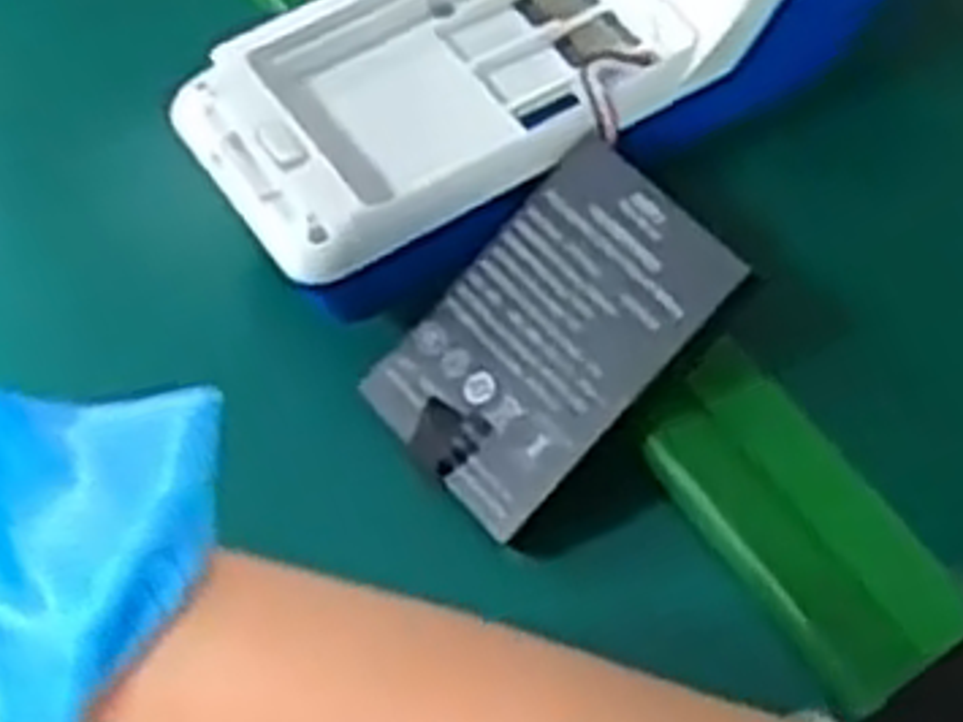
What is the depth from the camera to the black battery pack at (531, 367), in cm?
41.6
